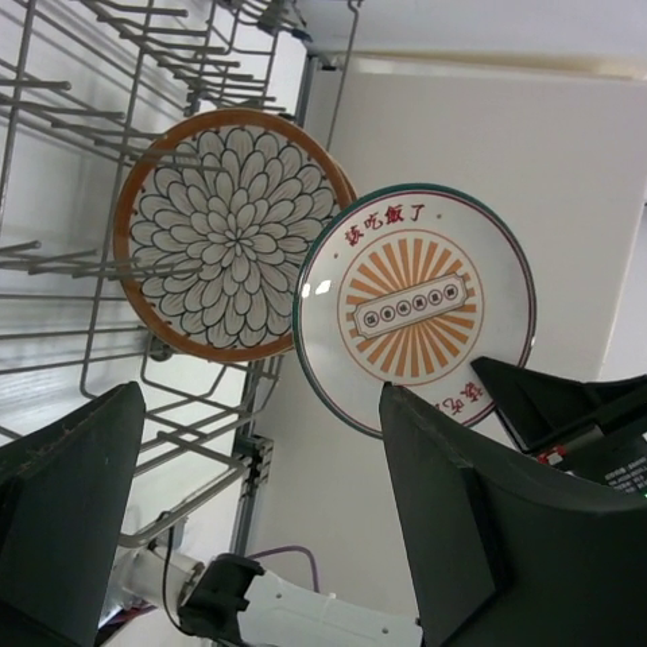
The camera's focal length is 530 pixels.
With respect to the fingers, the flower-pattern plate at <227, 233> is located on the left.
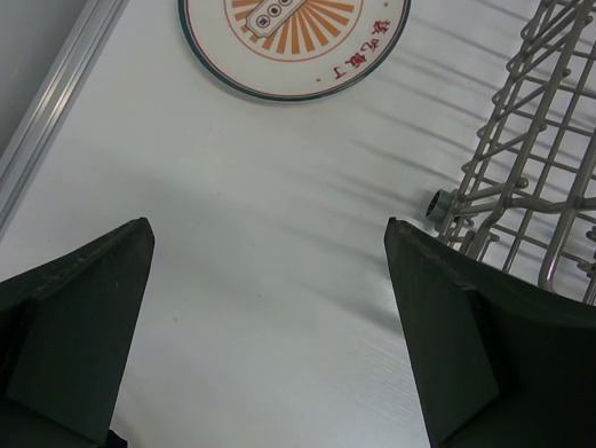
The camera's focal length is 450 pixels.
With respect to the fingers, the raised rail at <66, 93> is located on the left.
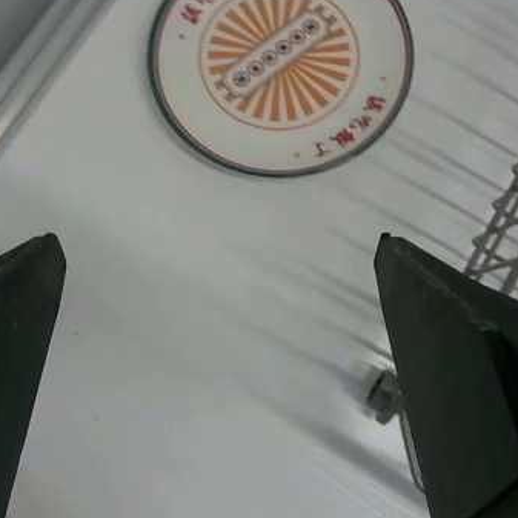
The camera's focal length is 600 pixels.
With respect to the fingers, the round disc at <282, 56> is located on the right.
